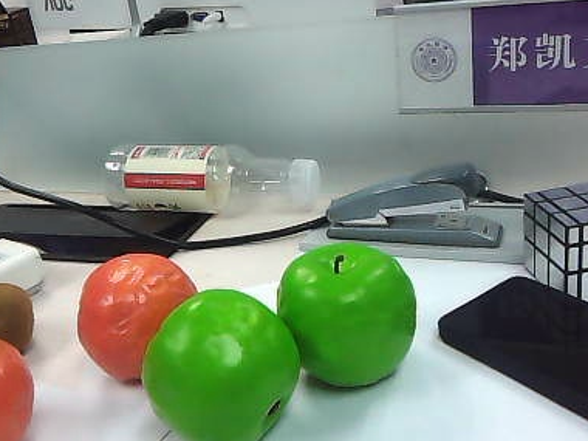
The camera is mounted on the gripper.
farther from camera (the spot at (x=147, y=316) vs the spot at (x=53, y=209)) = spot at (x=53, y=209)
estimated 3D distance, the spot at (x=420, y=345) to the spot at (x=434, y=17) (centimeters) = 26.8
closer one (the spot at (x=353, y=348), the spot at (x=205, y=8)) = spot at (x=353, y=348)
